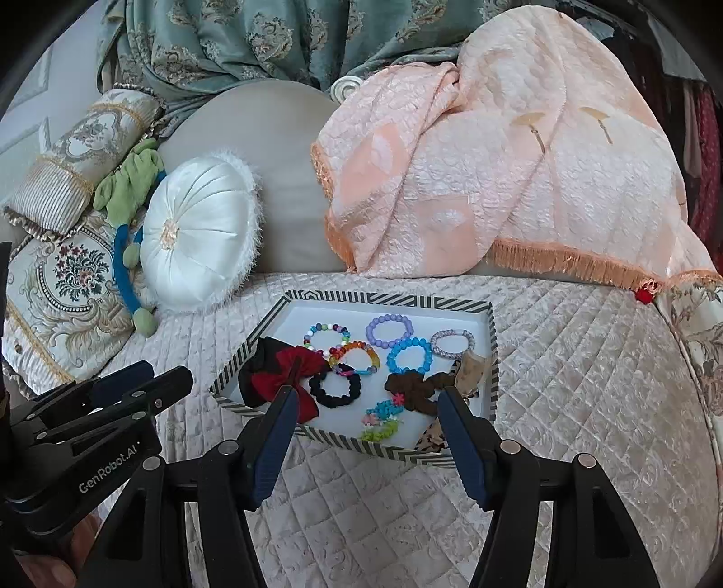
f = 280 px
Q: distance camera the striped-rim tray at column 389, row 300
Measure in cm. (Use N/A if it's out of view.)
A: 41.1 centimetres
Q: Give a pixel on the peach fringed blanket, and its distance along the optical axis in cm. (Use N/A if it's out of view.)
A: column 497, row 181, 36.5 centimetres
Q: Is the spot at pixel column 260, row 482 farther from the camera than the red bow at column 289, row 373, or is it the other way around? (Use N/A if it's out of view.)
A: the red bow at column 289, row 373
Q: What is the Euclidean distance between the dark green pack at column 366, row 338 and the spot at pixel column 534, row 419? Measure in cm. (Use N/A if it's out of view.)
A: N/A
